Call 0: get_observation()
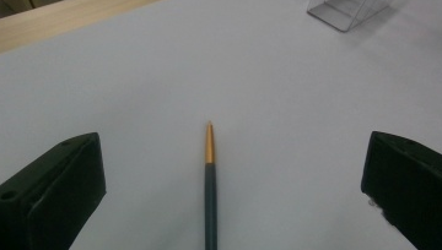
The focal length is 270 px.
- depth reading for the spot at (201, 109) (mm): 226
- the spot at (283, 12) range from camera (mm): 341
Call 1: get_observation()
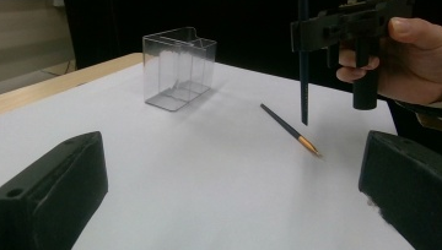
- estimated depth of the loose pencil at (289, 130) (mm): 383
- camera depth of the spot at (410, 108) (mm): 311
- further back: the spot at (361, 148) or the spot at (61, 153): spot at (361, 148)
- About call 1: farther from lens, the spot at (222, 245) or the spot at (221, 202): spot at (221, 202)
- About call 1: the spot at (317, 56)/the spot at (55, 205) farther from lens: spot at (317, 56)
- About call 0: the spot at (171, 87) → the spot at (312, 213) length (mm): 152
